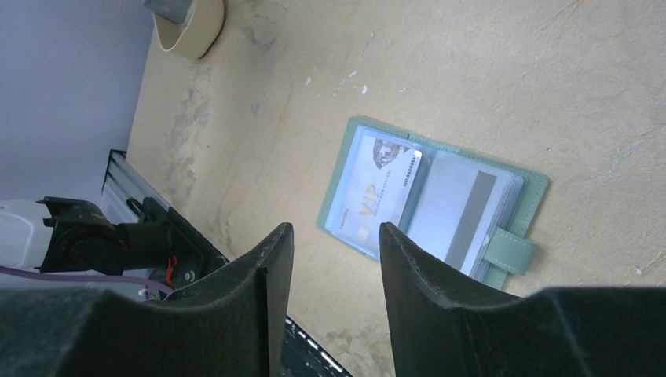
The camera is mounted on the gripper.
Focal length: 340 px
the card holder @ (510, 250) sideways correction (centimeters):
right by 10.4
distance from fingertips to the whitish credit card @ (387, 161) (centimeters):
12.8
forward gap from the jaw tips along the tool axis to the card holder (centimeters):
1.9
